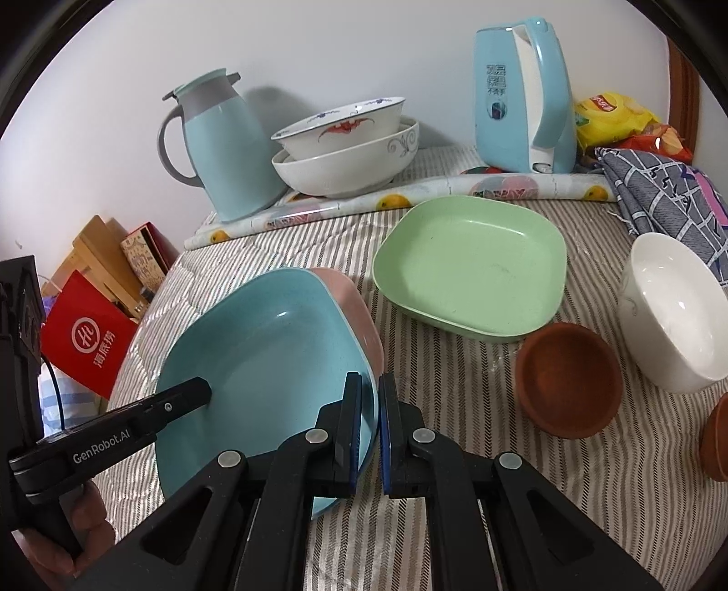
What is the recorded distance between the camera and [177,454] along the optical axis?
0.12 m

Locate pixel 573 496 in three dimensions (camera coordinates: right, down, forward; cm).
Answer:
(11.7, 10.7, 10.2)

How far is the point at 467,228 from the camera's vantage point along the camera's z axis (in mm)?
245

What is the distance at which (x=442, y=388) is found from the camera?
0.17m

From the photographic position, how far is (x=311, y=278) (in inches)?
6.24

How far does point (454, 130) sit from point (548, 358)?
39.6cm

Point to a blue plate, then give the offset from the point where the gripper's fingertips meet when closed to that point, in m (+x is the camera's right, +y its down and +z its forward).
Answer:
[264,364], offset (-0.067, -0.002, 0.036)

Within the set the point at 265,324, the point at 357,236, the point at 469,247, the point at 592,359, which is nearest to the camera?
the point at 592,359

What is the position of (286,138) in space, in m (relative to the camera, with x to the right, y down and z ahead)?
(-0.092, -0.191, 0.261)

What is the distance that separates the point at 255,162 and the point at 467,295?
1.113 ft

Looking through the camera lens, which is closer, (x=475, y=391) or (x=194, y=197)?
(x=475, y=391)

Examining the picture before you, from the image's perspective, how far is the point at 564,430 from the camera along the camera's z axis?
10.9cm

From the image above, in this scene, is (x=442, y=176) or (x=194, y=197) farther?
(x=194, y=197)

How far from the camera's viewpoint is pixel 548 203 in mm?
252

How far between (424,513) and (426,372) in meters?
0.09

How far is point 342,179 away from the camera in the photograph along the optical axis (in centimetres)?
27.7

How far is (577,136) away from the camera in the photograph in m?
0.25

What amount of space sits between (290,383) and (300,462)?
9.3 centimetres
